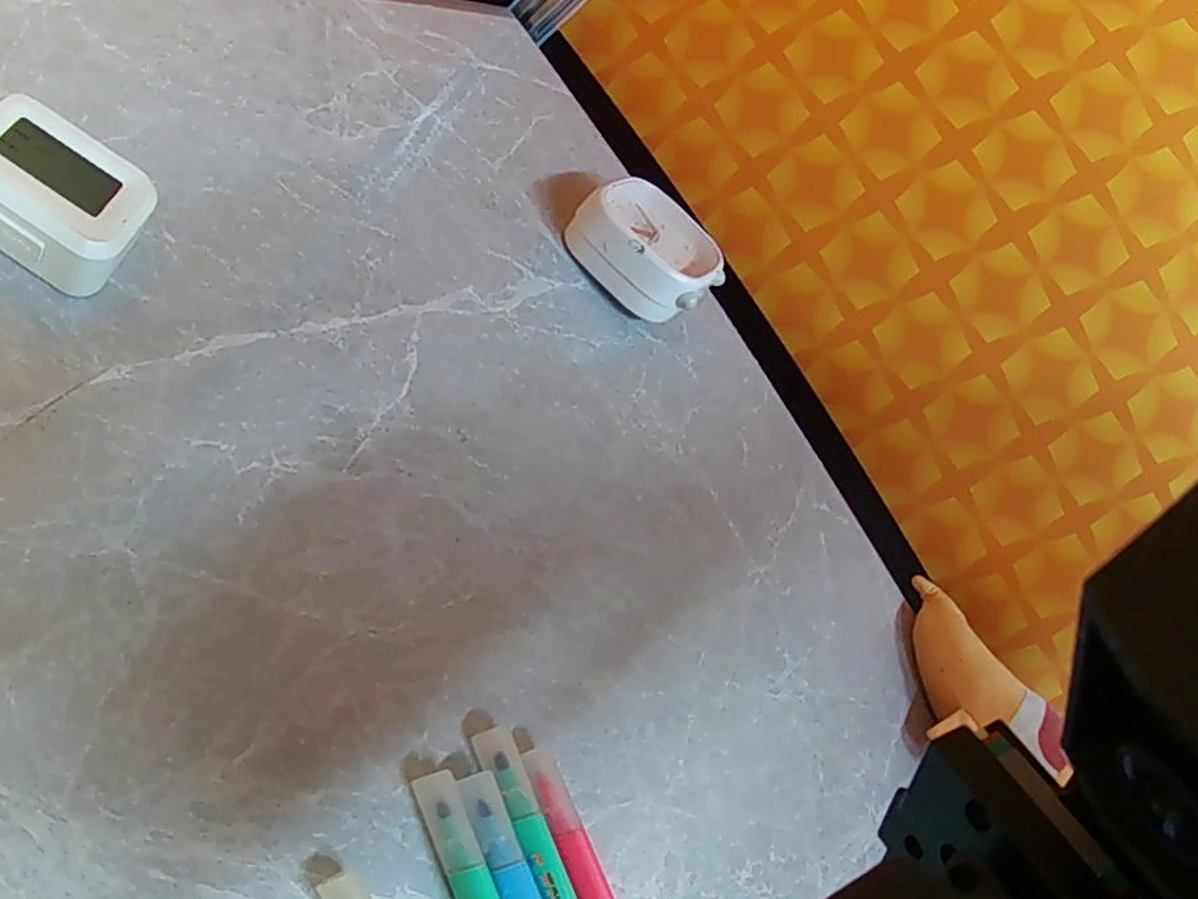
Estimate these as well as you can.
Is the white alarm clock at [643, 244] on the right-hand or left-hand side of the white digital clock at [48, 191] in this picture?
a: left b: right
b
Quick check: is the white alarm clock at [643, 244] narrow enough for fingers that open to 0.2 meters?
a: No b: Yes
b
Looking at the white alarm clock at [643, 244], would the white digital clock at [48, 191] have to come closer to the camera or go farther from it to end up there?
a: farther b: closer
a
